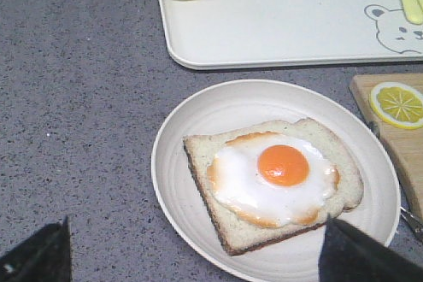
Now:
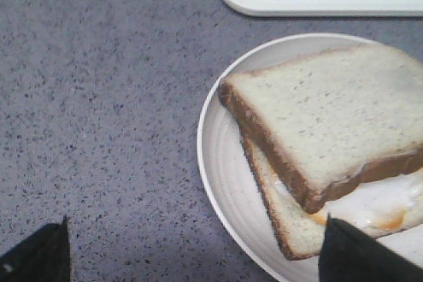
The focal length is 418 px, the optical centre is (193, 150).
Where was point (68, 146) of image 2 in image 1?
[45, 179]
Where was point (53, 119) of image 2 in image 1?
[32, 158]
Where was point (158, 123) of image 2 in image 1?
[120, 157]
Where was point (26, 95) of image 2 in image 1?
[8, 141]
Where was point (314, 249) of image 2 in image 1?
[248, 244]
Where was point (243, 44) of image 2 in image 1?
[189, 91]
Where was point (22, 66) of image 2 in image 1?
[5, 118]
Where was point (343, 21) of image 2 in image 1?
[270, 71]
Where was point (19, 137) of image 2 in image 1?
[3, 174]
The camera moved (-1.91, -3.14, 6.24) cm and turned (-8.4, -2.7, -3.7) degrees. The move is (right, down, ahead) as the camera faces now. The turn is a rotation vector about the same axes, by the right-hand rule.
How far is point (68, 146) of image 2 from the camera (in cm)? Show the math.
In image 1: (45, 179)
Lens distortion: small
Without the rotation = (45, 179) rotated by (8.4, 2.7, 3.7) degrees = (67, 109)
Parallax in y = 109 - 146 = -37 px
Pixels from centre = 109 - 150 = -41 px
Depth = (focal length * move down - pixels from centre * move ahead) / parallax = (418 * (-3.14) - (-41) * 6.24) / (-37) = (-1312.52 - (-255.84)) / (-37) = -1056.68 / (-37) = 28.6 cm
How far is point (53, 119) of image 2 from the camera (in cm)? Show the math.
In image 1: (32, 158)
Lens distortion: small
Without the rotation = (32, 158) rotated by (8.4, 2.7, 3.7) degrees = (55, 87)
Parallax in y = 87 - 119 = -32 px
Pixels from centre = 87 - 150 = -63 px
Depth = (focal length * move down - pixels from centre * move ahead) / parallax = (418 * (-3.14) - (-63) * 6.24) / (-32) = (-1312.52 - (-393.12)) / (-32) = -919.4 / (-32) = 28.7 cm
